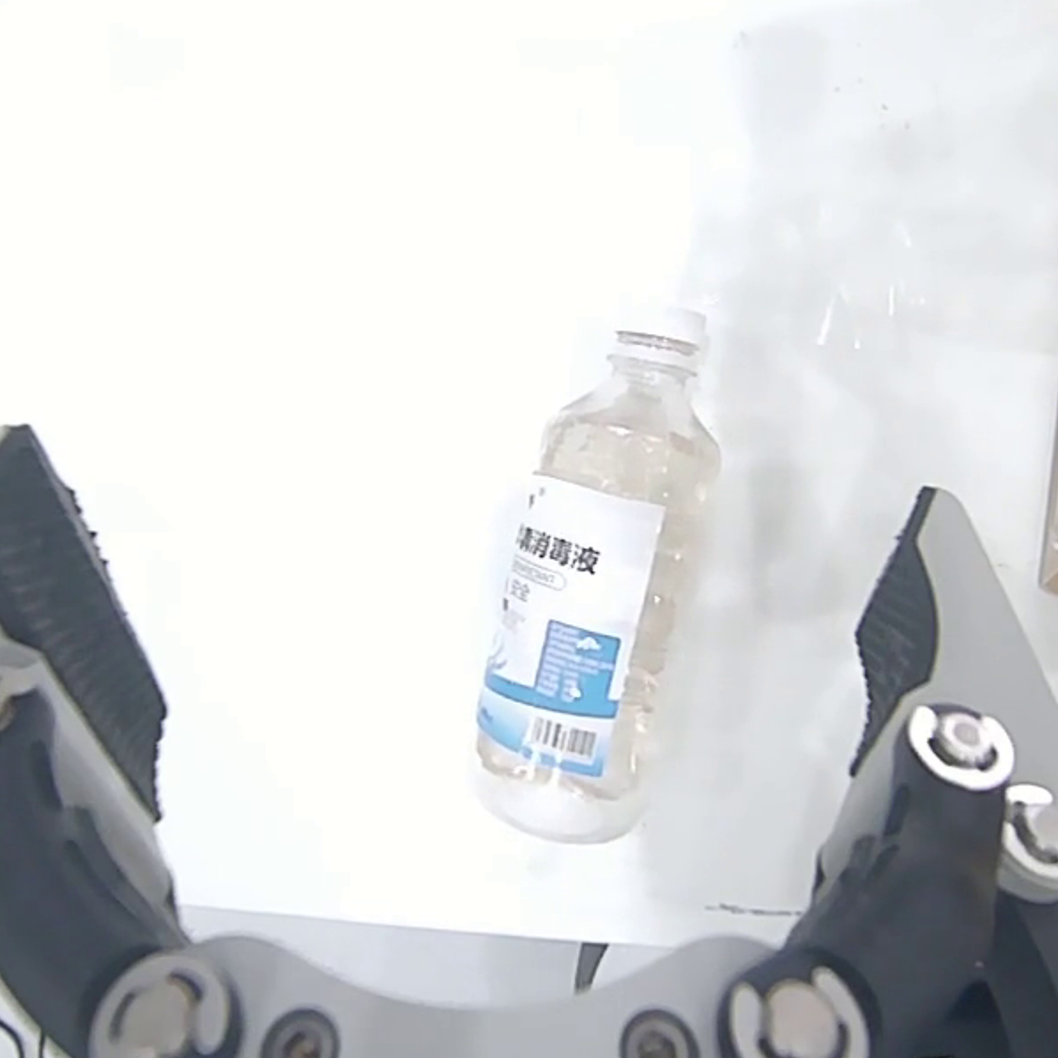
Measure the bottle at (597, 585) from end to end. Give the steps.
Physical span: about 18.0 cm
Edges: (541, 836), (659, 309)
Span in pixels = sqrt((659 - 541)^2 + (836 - 309)^2) = 540 px
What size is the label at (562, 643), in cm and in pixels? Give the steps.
Physical span: about 9.0 cm
Edges: (534, 765), (599, 492)
Span in pixels = sqrt((599 - 534)^2 + (765 - 492)^2) = 281 px
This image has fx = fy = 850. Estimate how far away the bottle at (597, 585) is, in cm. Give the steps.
Distance from the camera = focal length * physical span / span in pixels = 850 * 18.0 / 540 = 28.3 cm
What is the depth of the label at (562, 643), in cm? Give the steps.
Distance from the camera = focal length * physical span / span in pixels = 850 * 9.0 / 281 = 27.2 cm
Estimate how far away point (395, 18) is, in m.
0.340
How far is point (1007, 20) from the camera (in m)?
0.315
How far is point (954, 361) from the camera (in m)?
0.320
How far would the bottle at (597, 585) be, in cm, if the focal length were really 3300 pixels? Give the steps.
Distance from the camera = focal length * physical span / span in pixels = 3300 * 18.0 / 540 = 110.0 cm
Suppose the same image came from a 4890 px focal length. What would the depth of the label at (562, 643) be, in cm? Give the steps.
Distance from the camera = focal length * physical span / span in pixels = 4890 * 9.0 / 281 = 156.6 cm
